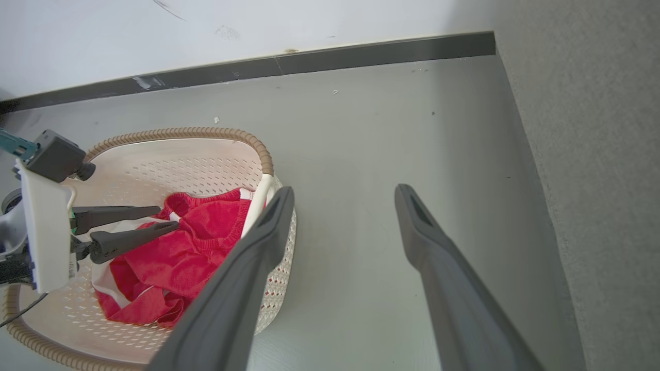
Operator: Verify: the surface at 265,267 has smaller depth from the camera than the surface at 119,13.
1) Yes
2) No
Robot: 1)
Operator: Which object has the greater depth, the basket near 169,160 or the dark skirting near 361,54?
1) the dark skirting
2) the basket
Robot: 1)
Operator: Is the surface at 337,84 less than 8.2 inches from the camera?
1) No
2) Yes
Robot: 1)
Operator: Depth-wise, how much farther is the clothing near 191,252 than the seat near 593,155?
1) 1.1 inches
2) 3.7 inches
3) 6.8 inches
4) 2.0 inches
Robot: 3)
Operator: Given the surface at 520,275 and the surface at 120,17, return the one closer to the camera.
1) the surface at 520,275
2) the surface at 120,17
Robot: 1)
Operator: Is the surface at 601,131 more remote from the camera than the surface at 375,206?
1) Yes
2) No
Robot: 2)
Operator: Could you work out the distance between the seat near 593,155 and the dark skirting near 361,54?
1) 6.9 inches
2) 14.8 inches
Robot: 2)
